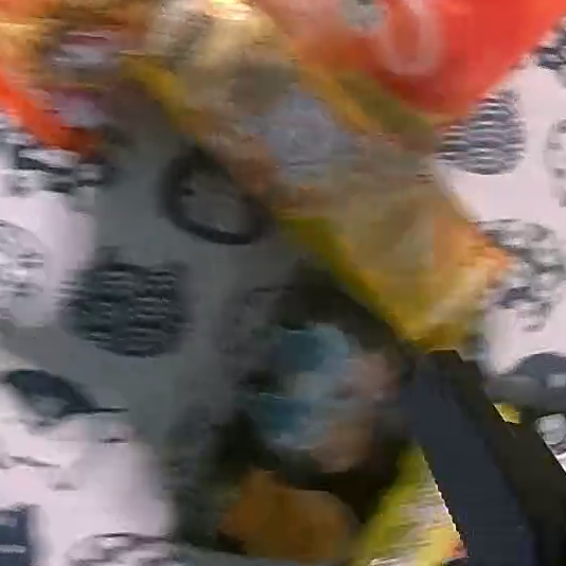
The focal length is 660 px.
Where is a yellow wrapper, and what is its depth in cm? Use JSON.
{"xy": [363, 201], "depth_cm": 18.5}
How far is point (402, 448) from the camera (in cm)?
17.1
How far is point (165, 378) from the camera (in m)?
0.204
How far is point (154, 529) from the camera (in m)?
0.191
